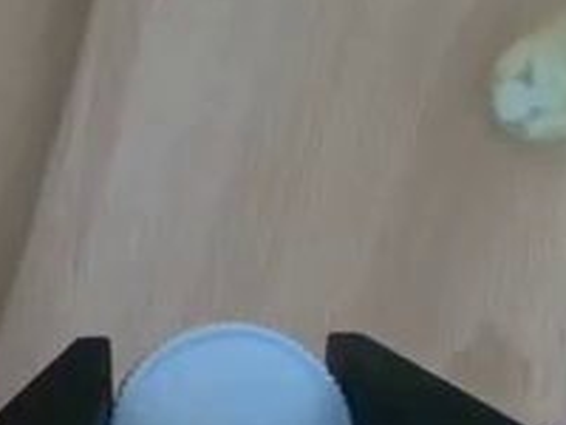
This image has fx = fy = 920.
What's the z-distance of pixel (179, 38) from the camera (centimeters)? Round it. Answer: 18 cm.
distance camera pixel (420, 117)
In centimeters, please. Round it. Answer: 20 cm.
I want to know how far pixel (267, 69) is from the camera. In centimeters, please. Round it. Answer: 19 cm.
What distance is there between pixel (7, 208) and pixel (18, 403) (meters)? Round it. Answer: 0.13 m.
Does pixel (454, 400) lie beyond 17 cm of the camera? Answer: No.
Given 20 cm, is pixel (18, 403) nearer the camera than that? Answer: Yes.
